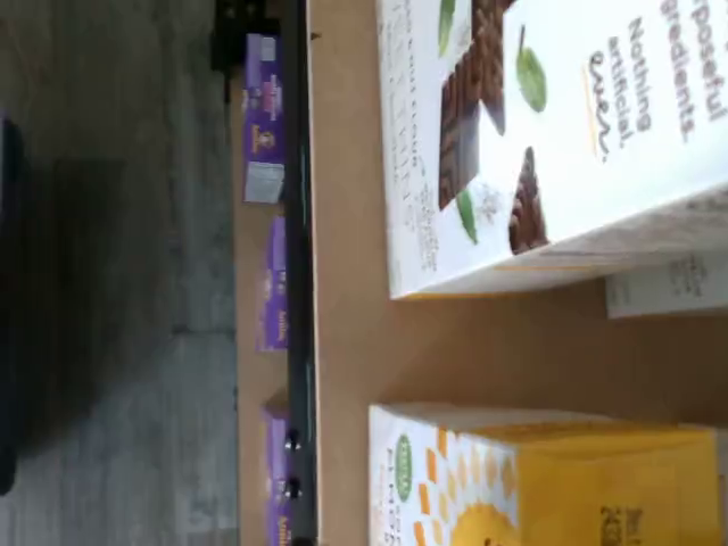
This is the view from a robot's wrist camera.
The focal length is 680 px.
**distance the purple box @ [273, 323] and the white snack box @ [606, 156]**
613mm or so.

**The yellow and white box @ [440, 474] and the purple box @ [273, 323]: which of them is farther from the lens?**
The purple box sits farther back.

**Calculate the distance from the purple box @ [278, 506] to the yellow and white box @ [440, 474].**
Somewhere around 548mm.

